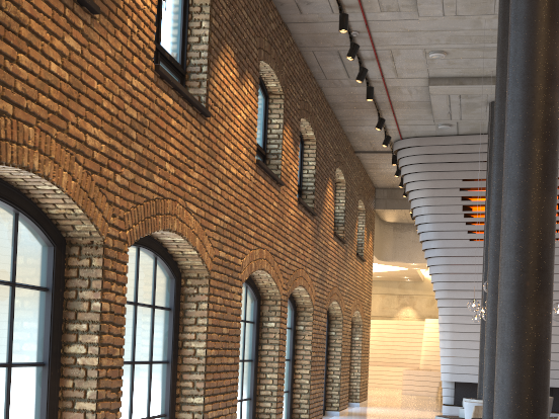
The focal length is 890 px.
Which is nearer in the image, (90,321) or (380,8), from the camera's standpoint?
(90,321)

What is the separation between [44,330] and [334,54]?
893cm

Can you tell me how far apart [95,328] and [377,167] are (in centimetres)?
1666

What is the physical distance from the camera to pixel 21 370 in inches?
252

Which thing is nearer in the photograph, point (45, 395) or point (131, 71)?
point (45, 395)

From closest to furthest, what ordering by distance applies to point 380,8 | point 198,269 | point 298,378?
point 198,269 → point 380,8 → point 298,378

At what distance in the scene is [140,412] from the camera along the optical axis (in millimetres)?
8667

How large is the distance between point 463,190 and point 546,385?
44.4 feet

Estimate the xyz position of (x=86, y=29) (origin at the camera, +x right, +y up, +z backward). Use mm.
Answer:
(-1381, 1268, -6691)

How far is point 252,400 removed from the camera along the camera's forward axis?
1301 cm

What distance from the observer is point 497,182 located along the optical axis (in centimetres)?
1064

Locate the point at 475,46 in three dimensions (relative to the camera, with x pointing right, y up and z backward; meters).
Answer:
(2.96, 2.43, -13.90)

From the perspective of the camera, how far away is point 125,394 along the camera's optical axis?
829 centimetres

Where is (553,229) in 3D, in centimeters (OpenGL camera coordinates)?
(190, -14, -620)

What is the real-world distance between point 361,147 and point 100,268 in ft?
47.2

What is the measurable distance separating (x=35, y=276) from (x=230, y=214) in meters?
4.08

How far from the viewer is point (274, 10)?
12736 mm

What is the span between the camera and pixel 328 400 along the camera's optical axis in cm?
1964

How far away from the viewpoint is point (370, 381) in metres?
36.9

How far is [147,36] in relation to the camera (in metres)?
7.95

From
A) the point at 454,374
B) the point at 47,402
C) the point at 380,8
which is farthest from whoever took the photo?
the point at 454,374

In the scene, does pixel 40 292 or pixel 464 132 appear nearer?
pixel 40 292

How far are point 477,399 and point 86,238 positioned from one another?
10193 millimetres
